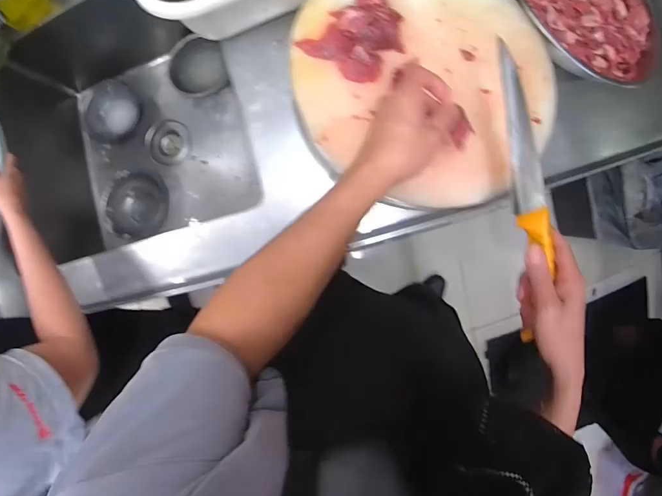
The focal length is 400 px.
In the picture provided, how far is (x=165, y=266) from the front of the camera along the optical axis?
23.04 inches

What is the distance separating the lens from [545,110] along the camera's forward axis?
46.0 centimetres

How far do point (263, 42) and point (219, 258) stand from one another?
0.348 meters

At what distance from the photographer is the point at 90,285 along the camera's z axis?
60.8 cm

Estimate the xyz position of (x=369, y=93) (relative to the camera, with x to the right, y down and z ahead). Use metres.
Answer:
(0.054, -0.194, 0.476)

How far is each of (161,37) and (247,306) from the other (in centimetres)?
92.8

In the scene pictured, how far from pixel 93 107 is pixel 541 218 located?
107.0cm

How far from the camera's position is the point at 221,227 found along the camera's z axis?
57.8cm

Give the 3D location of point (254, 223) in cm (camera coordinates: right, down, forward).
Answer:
(-11.4, -3.7, 58.6)

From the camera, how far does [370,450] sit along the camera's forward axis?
0.742 feet

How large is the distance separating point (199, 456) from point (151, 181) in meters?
0.875

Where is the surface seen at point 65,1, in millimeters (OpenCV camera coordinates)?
(-510, -498, 548)

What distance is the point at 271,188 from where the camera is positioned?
577 millimetres

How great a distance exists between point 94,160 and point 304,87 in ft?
2.519

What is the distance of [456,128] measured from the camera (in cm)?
40.5

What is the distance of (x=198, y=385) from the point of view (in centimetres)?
26.4

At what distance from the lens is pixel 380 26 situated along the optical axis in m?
0.455

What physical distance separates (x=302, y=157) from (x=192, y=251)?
0.222 metres
